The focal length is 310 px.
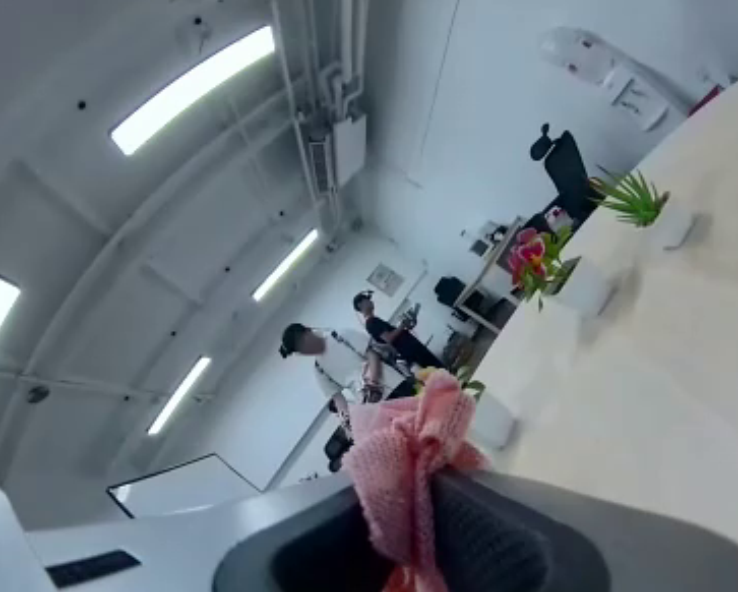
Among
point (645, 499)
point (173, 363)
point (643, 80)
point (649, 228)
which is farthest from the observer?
point (173, 363)

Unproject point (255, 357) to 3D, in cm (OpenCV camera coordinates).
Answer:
(-188.5, 98.2, 495.2)

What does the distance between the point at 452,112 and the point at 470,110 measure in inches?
8.86

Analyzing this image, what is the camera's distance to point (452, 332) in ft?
16.68

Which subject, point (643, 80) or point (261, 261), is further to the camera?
point (261, 261)

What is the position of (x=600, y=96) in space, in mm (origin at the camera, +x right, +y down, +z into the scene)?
(1696, -1571, 1728)

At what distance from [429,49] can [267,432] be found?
17.513 ft

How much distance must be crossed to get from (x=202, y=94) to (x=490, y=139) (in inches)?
100.17

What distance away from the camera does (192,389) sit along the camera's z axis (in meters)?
4.52

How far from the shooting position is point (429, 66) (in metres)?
2.59

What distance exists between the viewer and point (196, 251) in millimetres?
3544

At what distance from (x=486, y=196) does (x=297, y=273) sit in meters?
3.33

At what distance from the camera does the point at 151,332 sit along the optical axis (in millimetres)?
3559

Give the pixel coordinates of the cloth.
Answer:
[411,501]

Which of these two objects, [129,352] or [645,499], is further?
[129,352]

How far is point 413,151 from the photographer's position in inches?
144.67

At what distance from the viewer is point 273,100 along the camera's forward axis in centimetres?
297.4

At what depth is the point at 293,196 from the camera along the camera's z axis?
4.42 meters
